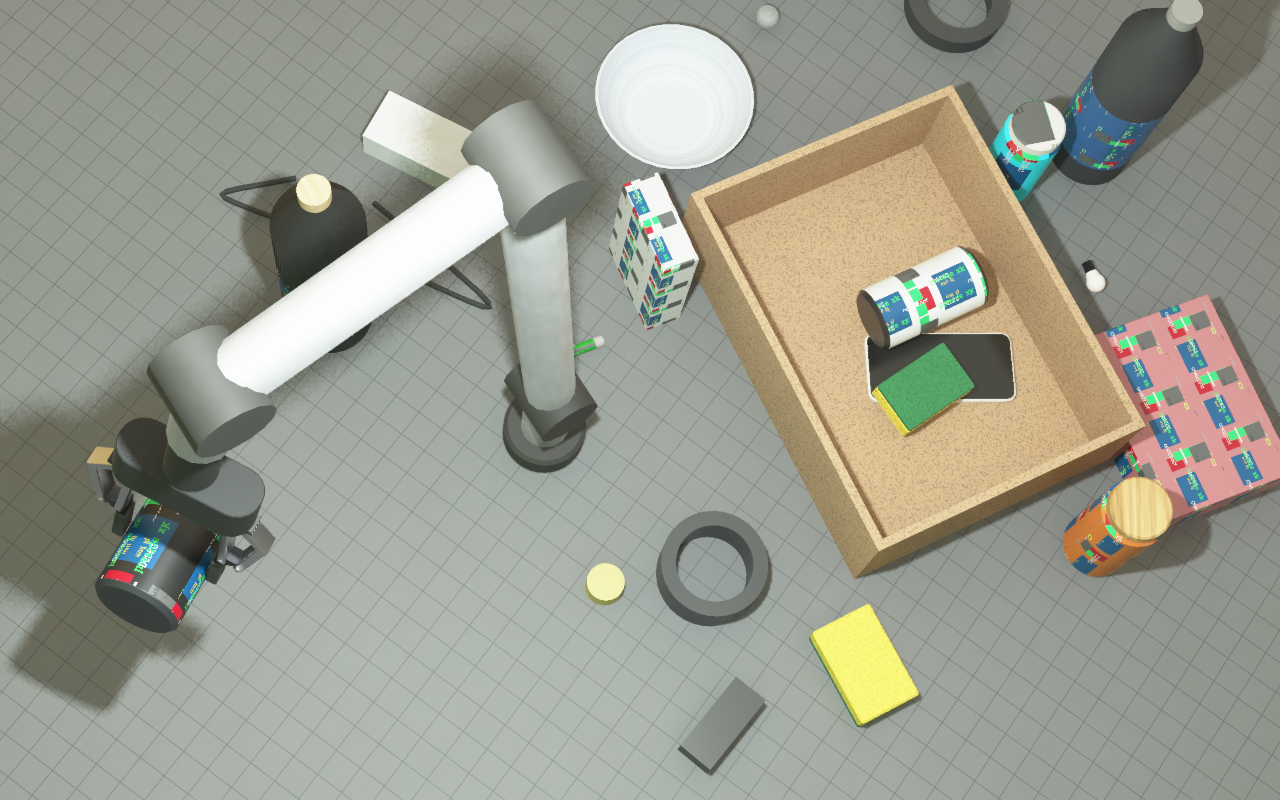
- The cylinder at (604, 584) is how far from the camera? (in meters) No need to be exact.
- 2.0 m
- Report the depth value at the block at (416, 140). (in meters) No need to be exact.
- 2.1 m
- does the jar at (1117, 526) exceed 4 m in distance from the camera
- no
- What's the depth of the can at (157, 568) in this frame? (in meters) No need to be exact.
- 1.6 m
- Pixel (647, 87) is how far from the camera? (in meters) No need to be exact.
- 2.2 m
- What's the camera depth reading for pixel (1105, 173)? (in meters) No need to be exact.
- 2.2 m
- depth from camera for pixel (636, 115)
(in meters) No need to be exact.
- 2.2 m
- How far does the camera sit from pixel (170, 60)? (in meters) No need to be exact.
- 2.2 m
